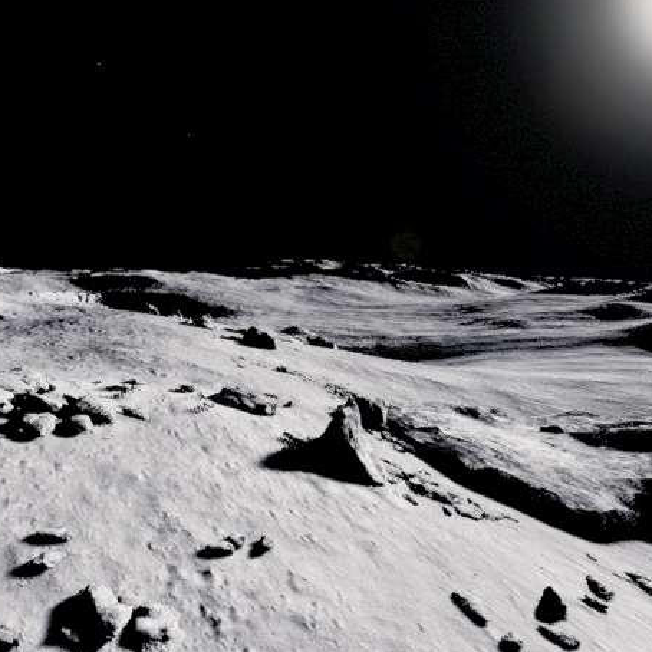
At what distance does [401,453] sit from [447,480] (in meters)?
3.57

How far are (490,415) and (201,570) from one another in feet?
130

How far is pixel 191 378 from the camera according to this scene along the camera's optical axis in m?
33.4

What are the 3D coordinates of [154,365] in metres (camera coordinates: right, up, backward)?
(-13.43, -3.18, -36.02)

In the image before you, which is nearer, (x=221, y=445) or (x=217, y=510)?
(x=217, y=510)

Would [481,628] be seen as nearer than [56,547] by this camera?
No

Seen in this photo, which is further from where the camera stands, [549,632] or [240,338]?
[240,338]

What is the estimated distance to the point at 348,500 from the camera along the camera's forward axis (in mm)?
17160

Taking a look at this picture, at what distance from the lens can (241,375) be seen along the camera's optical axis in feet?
130

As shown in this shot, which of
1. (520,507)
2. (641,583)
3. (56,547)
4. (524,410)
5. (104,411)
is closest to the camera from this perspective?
(56,547)

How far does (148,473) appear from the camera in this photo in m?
14.5

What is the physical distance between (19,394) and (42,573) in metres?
8.89

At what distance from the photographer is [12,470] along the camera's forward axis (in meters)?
12.2

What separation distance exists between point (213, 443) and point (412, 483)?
9.88 meters

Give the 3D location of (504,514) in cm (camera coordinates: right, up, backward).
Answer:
(887, -942, -2307)

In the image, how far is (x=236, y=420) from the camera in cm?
2159

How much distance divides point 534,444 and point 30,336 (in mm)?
48261

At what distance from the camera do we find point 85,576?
9.85 metres

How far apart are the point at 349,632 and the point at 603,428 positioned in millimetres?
39227

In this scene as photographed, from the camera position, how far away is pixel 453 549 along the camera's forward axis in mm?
16347

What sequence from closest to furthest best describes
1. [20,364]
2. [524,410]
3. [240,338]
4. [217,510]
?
[217,510] < [20,364] < [524,410] < [240,338]

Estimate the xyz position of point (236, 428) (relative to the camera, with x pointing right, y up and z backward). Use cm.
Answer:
(-397, -459, -2043)

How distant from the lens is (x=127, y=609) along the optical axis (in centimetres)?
912
